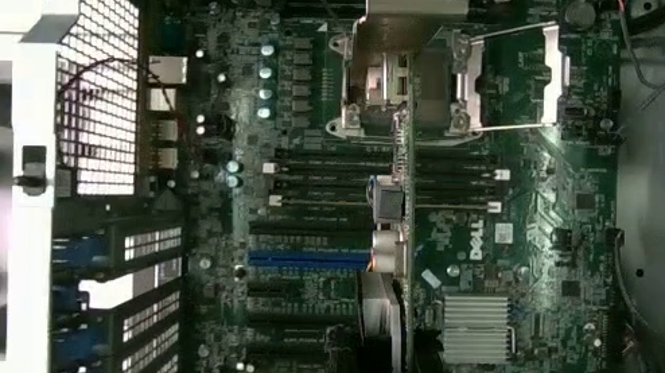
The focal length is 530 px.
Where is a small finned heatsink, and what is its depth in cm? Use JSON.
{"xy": [477, 326], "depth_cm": 34.2}
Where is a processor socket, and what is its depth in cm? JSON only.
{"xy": [432, 94], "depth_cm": 34.4}
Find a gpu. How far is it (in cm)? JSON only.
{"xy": [381, 307], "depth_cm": 14.6}
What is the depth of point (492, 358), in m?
0.34
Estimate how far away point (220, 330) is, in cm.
34.7
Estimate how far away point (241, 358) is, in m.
0.34
